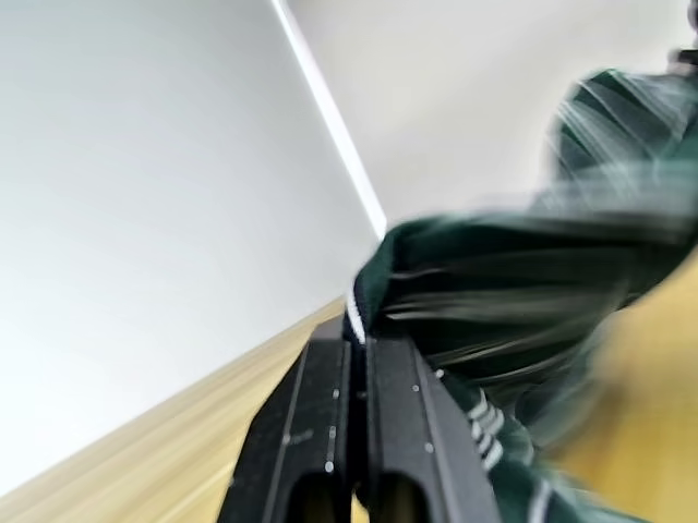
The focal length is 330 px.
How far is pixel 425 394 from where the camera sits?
0.064 metres

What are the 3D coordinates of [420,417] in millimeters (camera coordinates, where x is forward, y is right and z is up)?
(60, 12, -24)

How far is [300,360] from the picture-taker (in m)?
0.070

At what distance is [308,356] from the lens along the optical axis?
0.071 metres

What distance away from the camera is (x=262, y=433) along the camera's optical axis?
6.0cm

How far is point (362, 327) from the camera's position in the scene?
7.8cm

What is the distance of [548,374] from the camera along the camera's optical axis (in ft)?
0.390

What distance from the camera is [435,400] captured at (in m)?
0.064

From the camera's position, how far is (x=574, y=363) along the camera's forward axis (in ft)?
0.400

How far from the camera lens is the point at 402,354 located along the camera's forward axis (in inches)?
2.86
